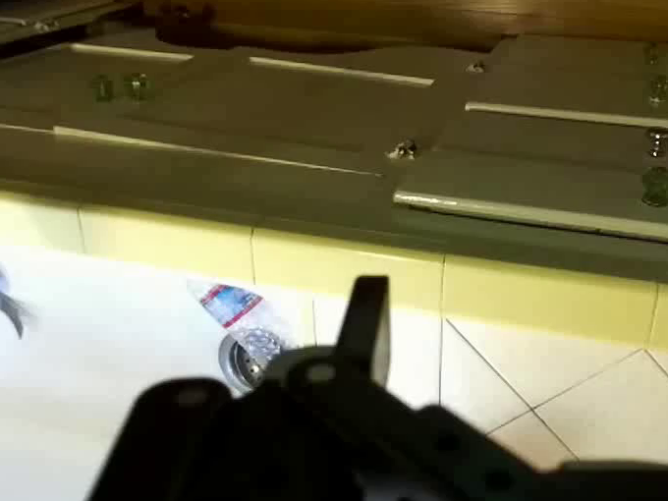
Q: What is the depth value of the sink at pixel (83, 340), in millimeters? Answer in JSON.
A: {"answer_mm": 986}
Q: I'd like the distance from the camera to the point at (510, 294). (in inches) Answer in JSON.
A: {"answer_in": 20}
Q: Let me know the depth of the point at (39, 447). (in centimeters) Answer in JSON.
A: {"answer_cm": 112}
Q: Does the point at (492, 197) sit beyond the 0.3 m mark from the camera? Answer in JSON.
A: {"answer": true}
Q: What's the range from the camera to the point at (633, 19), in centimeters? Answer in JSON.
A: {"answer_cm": 119}
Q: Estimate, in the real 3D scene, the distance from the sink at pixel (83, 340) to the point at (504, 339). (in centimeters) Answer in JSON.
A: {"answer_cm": 63}
